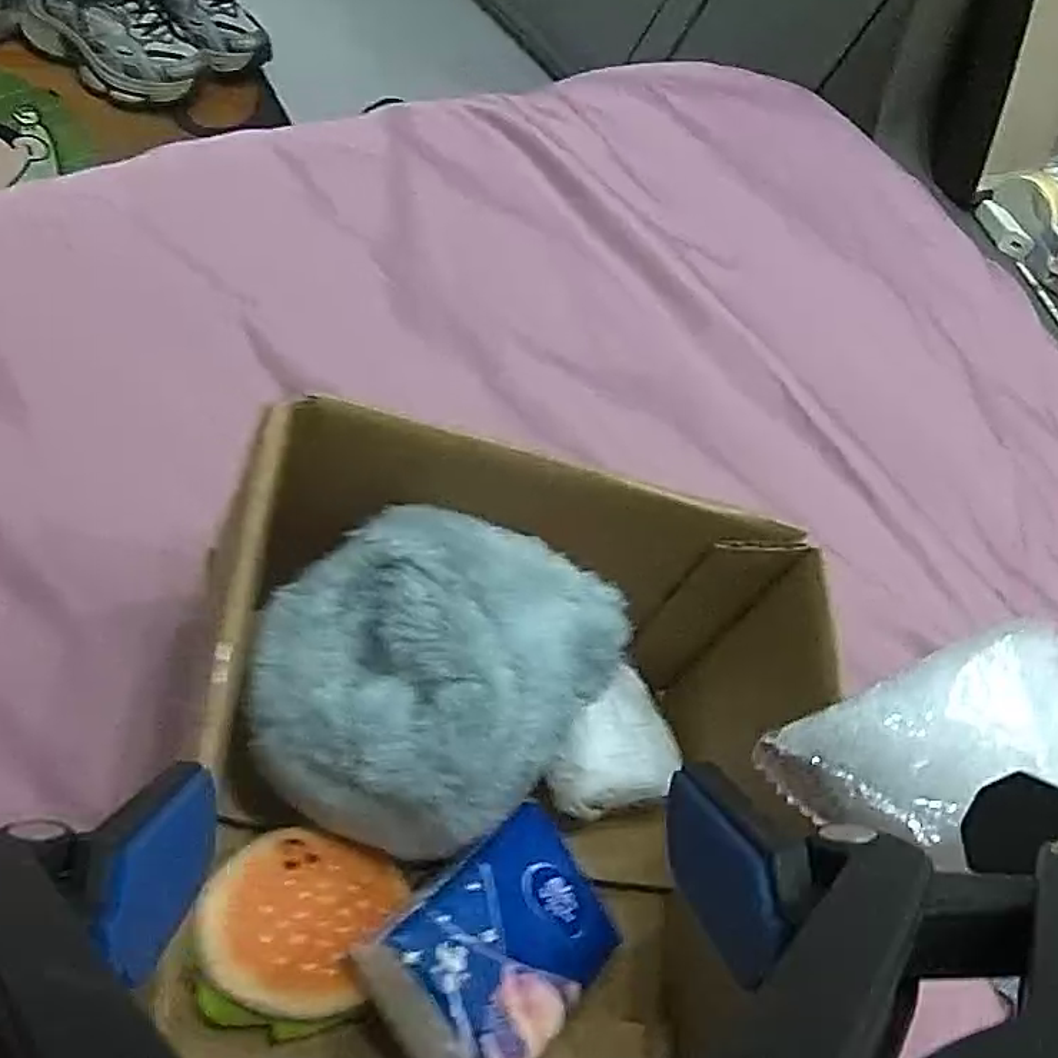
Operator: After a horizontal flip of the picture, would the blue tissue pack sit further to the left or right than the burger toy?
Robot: left
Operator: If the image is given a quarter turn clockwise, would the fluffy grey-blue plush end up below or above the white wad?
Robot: above
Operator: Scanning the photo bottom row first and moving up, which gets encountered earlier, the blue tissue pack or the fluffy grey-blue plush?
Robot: the blue tissue pack
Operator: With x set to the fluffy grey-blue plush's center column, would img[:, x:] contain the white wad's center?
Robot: yes
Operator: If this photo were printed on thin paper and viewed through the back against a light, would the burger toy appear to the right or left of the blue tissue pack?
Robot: right
